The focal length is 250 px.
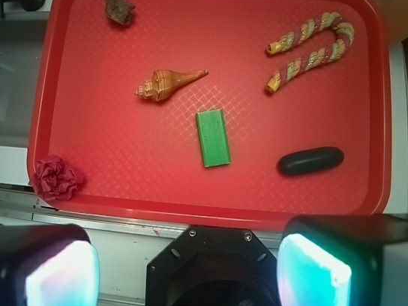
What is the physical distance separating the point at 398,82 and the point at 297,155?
0.179 meters

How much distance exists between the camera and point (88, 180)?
27.6 centimetres

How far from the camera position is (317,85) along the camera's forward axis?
11.88 inches

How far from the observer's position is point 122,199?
27.6cm

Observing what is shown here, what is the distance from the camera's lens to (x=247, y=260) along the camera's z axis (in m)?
0.260

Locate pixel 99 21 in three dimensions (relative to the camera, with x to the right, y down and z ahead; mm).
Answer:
(-130, -165, 291)

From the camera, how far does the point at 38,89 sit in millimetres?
267

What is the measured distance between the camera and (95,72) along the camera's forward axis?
286mm

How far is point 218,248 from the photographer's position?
265 mm

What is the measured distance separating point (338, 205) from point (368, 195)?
38 mm

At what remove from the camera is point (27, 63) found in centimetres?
28.8

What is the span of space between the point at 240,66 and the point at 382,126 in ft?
0.585

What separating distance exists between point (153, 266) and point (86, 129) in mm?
174

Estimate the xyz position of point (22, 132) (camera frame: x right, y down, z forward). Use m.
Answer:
(-0.224, -0.026, 0.280)

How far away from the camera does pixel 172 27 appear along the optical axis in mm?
296

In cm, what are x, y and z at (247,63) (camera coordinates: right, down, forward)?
(5.2, -10.6, 29.8)

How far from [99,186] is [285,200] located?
214mm

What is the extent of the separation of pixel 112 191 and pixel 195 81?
16.1 cm
